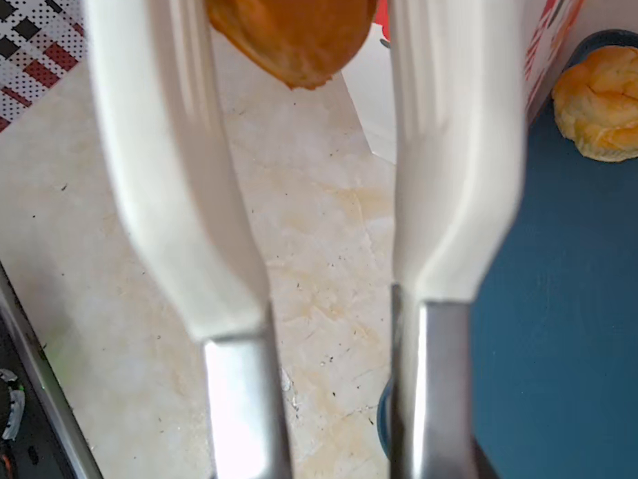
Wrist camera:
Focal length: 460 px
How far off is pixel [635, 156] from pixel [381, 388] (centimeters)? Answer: It's about 26.0 centimeters.
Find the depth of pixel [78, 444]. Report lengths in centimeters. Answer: 43.0 centimeters, roughly.
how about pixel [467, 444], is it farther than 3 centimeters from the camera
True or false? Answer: True
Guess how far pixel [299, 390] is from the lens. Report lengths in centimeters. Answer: I'd estimate 39.0 centimeters.
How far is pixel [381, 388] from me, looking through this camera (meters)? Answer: 0.374 meters.
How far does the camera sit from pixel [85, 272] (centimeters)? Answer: Depth: 46.9 centimeters.
